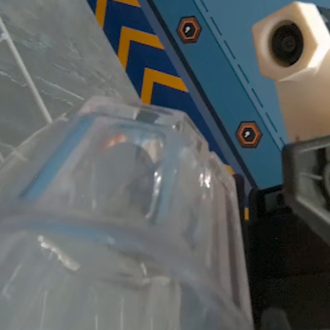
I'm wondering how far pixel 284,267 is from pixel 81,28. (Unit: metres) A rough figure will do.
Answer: 0.56 m
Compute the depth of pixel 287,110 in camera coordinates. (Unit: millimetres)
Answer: 219 mm
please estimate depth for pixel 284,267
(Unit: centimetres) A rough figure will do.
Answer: 20 cm
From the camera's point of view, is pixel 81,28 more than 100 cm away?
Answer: Nope
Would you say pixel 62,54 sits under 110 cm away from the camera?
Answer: Yep
